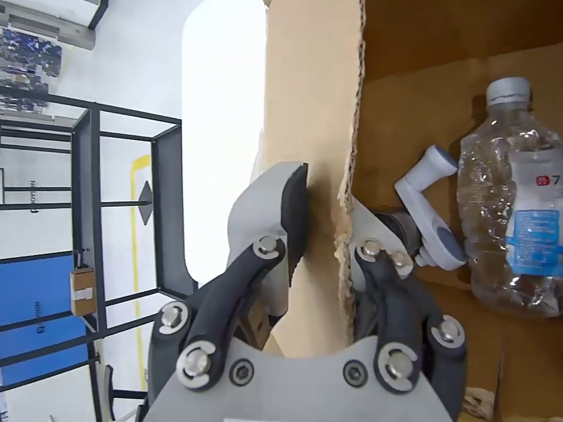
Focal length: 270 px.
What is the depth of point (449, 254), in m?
0.224
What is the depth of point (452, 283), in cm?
25.5
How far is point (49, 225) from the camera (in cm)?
306.0
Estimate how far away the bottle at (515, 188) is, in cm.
20.1
